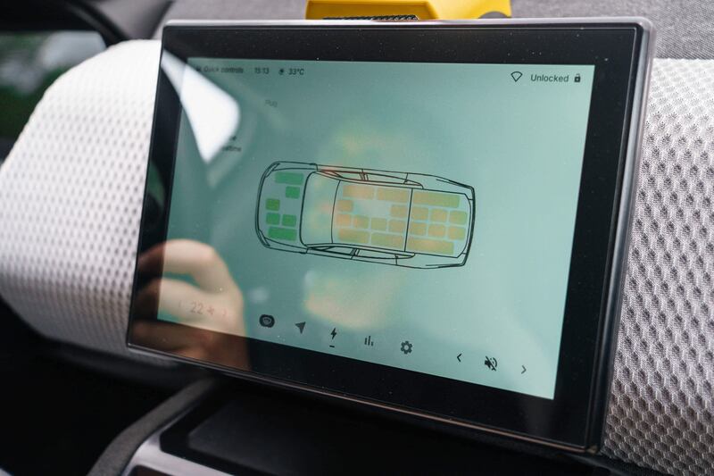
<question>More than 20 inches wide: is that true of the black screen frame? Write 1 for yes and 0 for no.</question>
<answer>0</answer>
